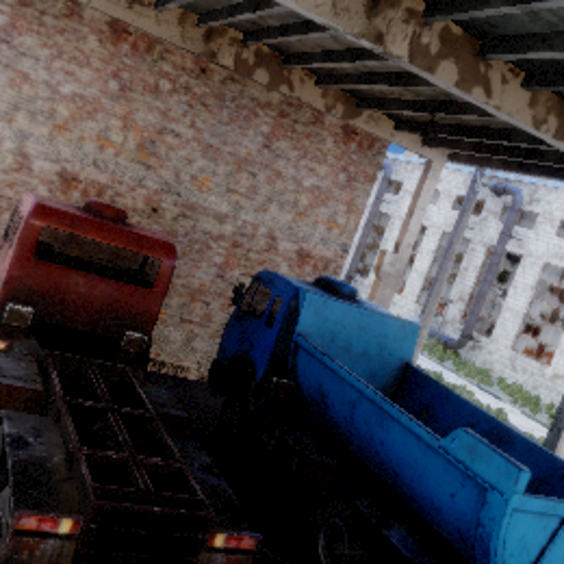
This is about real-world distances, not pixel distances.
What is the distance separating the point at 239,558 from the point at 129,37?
1167 cm

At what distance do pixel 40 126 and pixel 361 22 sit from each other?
342 inches

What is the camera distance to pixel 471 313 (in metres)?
39.8

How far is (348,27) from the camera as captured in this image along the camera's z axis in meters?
9.15

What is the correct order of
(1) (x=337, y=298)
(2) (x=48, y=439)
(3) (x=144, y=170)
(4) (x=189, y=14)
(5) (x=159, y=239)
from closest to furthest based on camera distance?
(2) (x=48, y=439) < (5) (x=159, y=239) < (1) (x=337, y=298) < (4) (x=189, y=14) < (3) (x=144, y=170)

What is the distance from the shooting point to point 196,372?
18.2m

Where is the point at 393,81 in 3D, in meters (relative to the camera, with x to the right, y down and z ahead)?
(2.22, -4.02, 13.68)

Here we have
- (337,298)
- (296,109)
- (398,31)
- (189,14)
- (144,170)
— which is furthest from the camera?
(296,109)

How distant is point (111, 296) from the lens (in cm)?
1276

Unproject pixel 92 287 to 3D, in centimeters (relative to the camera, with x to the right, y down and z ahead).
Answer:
(-344, 8, 1256)

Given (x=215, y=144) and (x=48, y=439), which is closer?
(x=48, y=439)

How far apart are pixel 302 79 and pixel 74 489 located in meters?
11.7

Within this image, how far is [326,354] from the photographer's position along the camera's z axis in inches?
470

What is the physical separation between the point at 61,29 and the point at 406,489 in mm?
11656

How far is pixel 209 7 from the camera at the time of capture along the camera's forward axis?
14.2m

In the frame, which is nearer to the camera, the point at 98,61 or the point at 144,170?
the point at 98,61

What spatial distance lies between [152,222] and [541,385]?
2630cm

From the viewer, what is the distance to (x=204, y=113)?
1654 cm

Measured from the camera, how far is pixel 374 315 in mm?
13673

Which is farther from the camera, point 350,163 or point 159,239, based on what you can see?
point 350,163

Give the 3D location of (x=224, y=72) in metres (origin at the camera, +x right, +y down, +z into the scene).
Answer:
(-1.38, -5.04, 16.47)

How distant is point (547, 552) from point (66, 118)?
12562 millimetres

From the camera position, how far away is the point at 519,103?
34.9 feet
